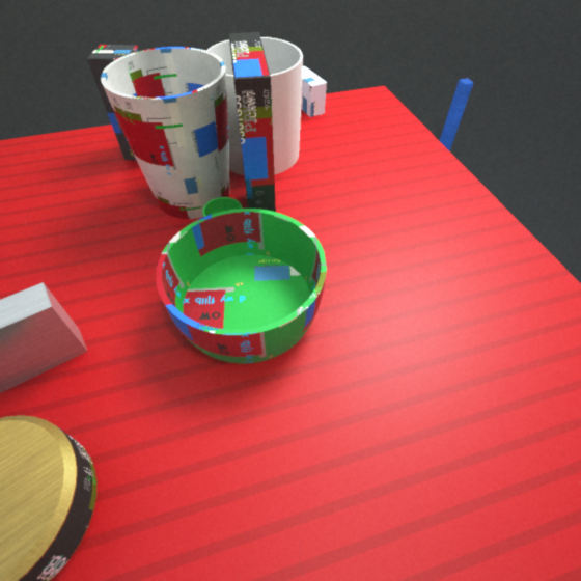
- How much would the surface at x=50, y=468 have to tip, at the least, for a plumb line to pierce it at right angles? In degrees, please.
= 0
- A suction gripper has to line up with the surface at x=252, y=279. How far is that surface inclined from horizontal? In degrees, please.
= 0
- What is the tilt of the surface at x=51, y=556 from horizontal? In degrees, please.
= 90
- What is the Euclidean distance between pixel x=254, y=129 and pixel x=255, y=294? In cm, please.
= 11.7
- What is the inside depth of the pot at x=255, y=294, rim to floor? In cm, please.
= 4.2
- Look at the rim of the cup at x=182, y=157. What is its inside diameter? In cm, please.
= 8.6
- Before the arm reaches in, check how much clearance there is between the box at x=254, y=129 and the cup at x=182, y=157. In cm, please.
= 0.5
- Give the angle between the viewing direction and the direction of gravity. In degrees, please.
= 39
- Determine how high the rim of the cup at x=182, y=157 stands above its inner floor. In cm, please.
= 11.2
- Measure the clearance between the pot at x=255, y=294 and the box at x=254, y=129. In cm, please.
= 0.7
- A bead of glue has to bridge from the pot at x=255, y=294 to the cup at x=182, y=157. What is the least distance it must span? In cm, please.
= 5.0
